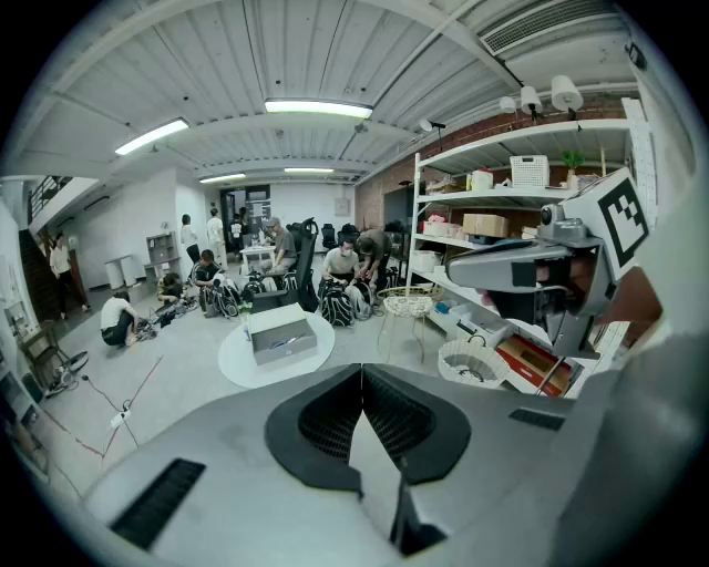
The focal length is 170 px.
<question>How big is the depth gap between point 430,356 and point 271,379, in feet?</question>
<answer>3.1</answer>
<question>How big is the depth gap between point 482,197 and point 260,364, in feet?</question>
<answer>1.8</answer>
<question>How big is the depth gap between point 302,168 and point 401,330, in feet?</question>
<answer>5.1</answer>
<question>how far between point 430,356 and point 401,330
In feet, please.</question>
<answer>1.5</answer>
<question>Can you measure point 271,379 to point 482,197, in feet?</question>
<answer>5.6</answer>
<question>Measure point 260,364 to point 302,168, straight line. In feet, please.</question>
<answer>13.8</answer>
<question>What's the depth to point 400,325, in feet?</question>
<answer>6.2</answer>
